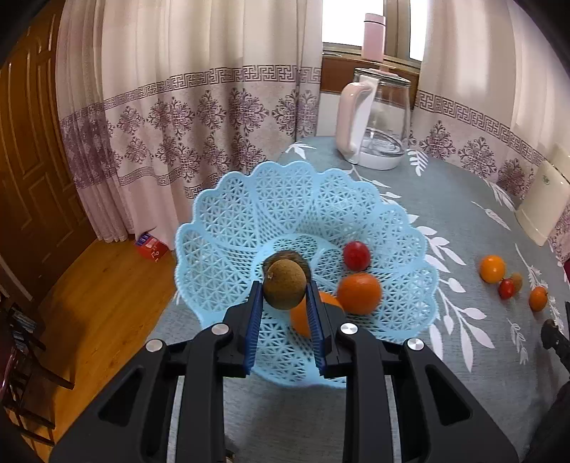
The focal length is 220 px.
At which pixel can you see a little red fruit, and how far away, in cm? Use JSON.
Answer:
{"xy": [356, 255], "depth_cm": 19.7}

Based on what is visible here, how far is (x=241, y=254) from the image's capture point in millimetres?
195

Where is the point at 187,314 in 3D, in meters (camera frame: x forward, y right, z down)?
(0.168, -0.082, 0.070)

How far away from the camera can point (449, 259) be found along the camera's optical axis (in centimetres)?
22.0

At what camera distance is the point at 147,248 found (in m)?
1.07

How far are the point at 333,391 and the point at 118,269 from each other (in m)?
1.36

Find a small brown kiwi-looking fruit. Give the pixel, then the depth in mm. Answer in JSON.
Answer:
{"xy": [285, 285], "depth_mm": 112}

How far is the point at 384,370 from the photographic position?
65 mm

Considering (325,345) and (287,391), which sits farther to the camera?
(287,391)

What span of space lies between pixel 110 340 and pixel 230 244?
3.546 ft

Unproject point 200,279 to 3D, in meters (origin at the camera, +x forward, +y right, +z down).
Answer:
(0.141, -0.057, 0.032)

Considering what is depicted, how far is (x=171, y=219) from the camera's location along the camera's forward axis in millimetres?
969

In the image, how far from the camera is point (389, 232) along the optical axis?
0.685 ft

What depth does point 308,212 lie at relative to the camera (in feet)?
0.78

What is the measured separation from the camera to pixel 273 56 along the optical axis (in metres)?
0.43

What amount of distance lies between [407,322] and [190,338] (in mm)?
171

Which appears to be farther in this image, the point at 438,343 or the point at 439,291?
the point at 439,291

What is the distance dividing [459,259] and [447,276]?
0.05 m

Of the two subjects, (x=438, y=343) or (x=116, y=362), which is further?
(x=116, y=362)
